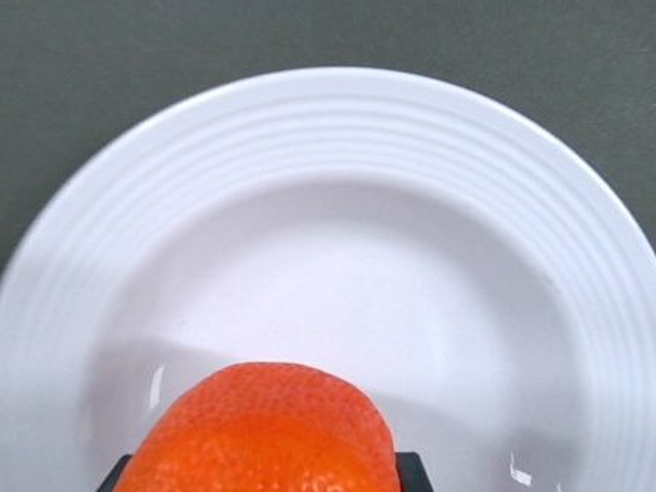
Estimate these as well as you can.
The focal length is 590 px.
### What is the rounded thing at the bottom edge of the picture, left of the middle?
It looks like an orange or a similar citrus fruit.

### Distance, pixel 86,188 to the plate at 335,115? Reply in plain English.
distance from pixel 86,188 to the plate at 335,115 is roughly 7.4 cm

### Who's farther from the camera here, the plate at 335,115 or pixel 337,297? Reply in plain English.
When the plate at 335,115 and pixel 337,297 are compared by camera distance, the farther is pixel 337,297.

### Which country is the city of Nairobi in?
Kenya.

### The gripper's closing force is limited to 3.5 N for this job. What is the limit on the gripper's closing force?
The closing force is limited to 3.5 N.

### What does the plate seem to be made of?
Glazed ceramic, it seems.

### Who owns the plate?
Can't tell from the photo.

